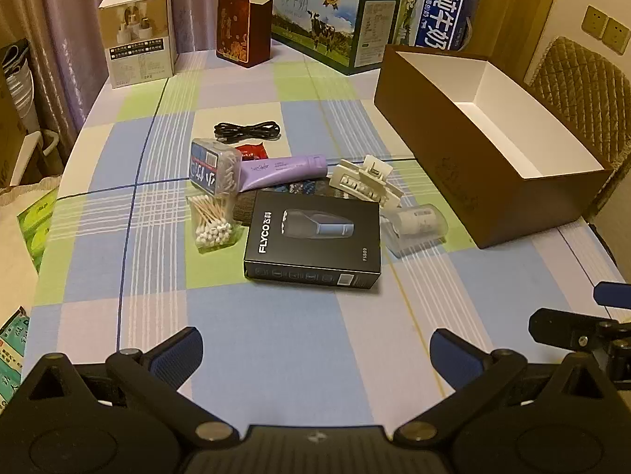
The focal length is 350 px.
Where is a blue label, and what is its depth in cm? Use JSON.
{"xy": [212, 172], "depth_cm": 37.0}
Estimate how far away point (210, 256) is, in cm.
35.5
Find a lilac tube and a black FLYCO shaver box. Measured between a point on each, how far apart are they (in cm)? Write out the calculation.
Lilac tube: at (279, 170), depth ≈ 39.8 cm
Black FLYCO shaver box: at (314, 245), depth ≈ 31.7 cm
Offset in the image plane ≈ 9.7 cm
Depth offset = 39.8 − 31.7 = 8.1 cm
Distance = √(offset in the image plane² + depth offset²) = √(9.7² + 8.1²) = 12.6 cm
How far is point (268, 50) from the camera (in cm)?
63.9
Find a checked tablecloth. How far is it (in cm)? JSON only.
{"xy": [279, 371], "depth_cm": 28.7}
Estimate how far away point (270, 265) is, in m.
0.309
